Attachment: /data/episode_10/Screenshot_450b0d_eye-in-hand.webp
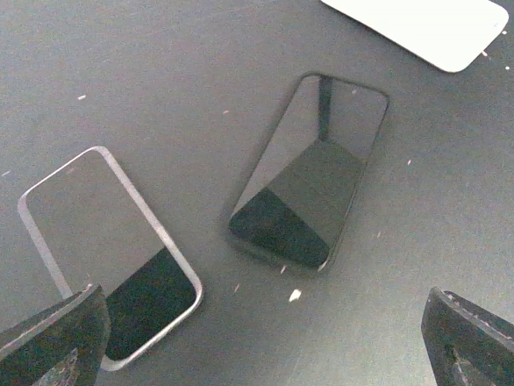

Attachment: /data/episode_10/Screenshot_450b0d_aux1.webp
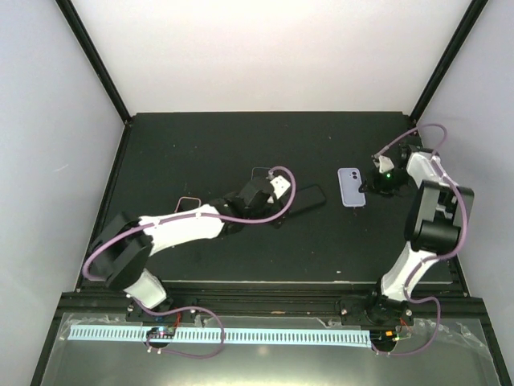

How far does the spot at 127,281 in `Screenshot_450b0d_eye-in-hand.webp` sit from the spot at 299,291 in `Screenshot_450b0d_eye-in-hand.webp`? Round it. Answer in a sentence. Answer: The distance from the spot at 299,291 in `Screenshot_450b0d_eye-in-hand.webp` to the spot at 127,281 in `Screenshot_450b0d_eye-in-hand.webp` is 4 in.
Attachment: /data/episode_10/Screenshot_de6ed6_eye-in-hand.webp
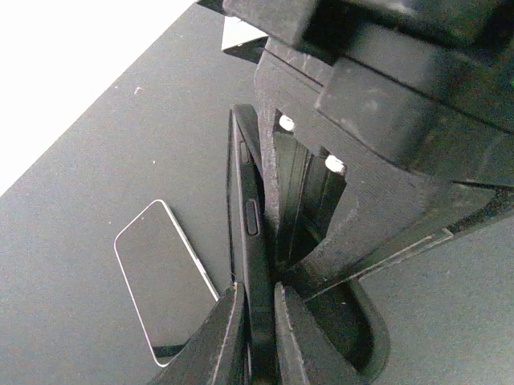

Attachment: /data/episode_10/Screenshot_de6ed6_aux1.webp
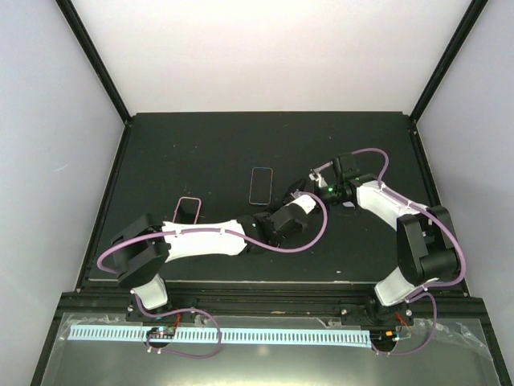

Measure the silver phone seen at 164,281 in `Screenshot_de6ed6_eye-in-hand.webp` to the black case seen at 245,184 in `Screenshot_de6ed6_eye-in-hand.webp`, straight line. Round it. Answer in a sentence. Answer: From the silver phone seen at 164,281 in `Screenshot_de6ed6_eye-in-hand.webp` to the black case seen at 245,184 in `Screenshot_de6ed6_eye-in-hand.webp` it is 8 in.
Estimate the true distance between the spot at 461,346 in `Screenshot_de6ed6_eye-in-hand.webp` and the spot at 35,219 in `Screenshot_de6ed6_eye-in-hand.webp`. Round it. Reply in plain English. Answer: Straight-line distance, the spot at 461,346 in `Screenshot_de6ed6_eye-in-hand.webp` to the spot at 35,219 in `Screenshot_de6ed6_eye-in-hand.webp`: 20 in.
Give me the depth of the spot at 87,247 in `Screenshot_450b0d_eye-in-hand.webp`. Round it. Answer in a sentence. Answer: The camera is separated from the spot at 87,247 in `Screenshot_450b0d_eye-in-hand.webp` by 9 in.
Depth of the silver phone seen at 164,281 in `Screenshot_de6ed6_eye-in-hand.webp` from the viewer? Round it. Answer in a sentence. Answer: The camera is separated from the silver phone seen at 164,281 in `Screenshot_de6ed6_eye-in-hand.webp` by 11 in.
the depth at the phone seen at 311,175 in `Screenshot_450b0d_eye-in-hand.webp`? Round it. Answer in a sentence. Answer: Seen from the camera, the phone seen at 311,175 in `Screenshot_450b0d_eye-in-hand.webp` lies at a depth of 10 in.
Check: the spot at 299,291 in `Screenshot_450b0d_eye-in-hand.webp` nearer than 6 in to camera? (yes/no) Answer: no
